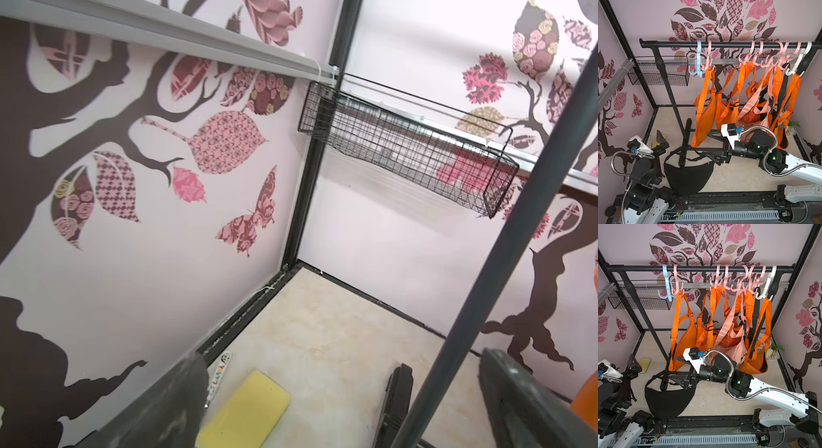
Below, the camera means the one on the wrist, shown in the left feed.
<question>Can you tell me the distance from the gripper's fingers to the yellow sponge @ (243, 420)?</question>
<answer>around 389 mm</answer>
